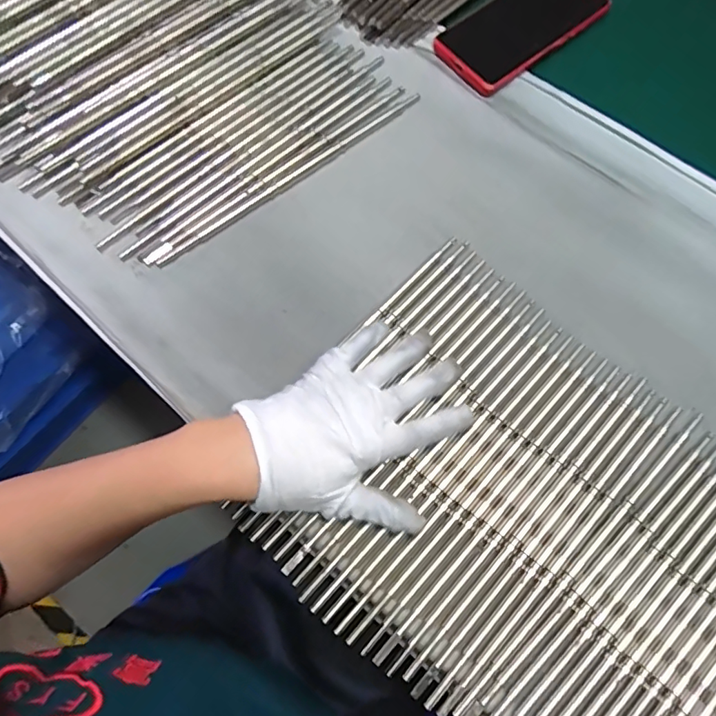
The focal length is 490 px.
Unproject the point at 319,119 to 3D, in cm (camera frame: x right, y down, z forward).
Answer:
(-3.1, -20.1, 43.6)

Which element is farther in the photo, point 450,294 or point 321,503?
point 450,294

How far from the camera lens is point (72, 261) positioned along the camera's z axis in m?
0.402

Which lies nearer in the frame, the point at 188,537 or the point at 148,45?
the point at 148,45

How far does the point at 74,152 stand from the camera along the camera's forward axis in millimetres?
420

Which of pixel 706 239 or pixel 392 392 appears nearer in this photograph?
pixel 392 392

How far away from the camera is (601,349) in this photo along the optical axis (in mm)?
364

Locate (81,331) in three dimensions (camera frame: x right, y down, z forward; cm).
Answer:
(-47.2, -4.2, 88.6)

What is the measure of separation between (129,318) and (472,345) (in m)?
0.260

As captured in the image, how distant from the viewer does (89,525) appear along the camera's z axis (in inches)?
11.24

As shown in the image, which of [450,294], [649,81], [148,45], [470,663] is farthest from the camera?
[649,81]

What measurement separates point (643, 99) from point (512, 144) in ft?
0.633

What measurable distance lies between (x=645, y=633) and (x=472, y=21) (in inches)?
20.13

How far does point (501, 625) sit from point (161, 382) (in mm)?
290

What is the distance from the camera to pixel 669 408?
0.347 metres

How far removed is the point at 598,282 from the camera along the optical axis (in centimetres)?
38.7

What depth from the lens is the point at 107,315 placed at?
0.390 metres

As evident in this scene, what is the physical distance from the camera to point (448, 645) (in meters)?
0.302

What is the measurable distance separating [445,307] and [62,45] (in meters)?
0.384

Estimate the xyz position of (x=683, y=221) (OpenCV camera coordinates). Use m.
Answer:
(0.271, -0.112, 0.400)

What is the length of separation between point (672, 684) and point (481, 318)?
27.1cm

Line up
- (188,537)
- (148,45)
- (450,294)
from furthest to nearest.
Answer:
1. (188,537)
2. (148,45)
3. (450,294)

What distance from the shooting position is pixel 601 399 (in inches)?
13.80
